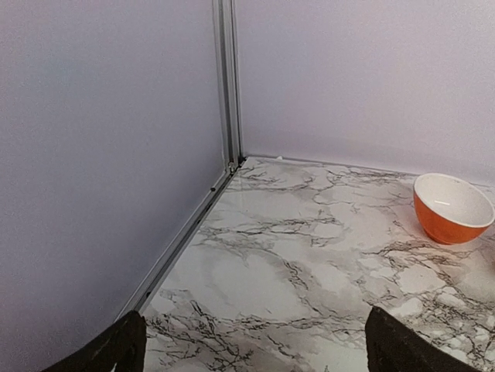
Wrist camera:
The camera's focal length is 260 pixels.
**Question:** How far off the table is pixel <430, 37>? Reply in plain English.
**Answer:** Its height is 9.6 in.

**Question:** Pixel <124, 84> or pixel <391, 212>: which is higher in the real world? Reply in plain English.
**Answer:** It's pixel <124, 84>.

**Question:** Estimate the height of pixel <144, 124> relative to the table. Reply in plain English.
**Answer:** It's 5.1 in up.

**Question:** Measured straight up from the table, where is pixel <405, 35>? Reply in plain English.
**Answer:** It's 9.4 in up.

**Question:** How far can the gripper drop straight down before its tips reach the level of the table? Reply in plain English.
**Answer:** I'd estimate 4.5 in.

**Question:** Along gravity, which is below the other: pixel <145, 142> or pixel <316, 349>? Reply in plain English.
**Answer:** Pixel <316, 349> is lower.

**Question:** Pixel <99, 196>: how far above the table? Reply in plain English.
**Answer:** It's 3.5 in up.

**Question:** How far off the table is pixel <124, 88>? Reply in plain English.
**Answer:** It's 7.0 in up.

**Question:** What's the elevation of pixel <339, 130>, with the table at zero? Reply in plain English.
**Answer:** It's 2.0 in up.

